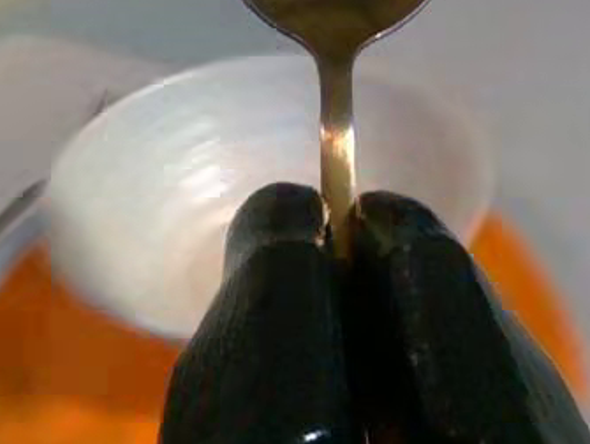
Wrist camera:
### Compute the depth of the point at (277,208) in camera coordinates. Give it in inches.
3.4 in

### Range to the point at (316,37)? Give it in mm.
111 mm

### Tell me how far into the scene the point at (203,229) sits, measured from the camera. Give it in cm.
27.6 cm

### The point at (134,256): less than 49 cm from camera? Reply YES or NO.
YES

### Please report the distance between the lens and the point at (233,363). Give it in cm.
6.3 cm

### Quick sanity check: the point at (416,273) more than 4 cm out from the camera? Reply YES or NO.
YES

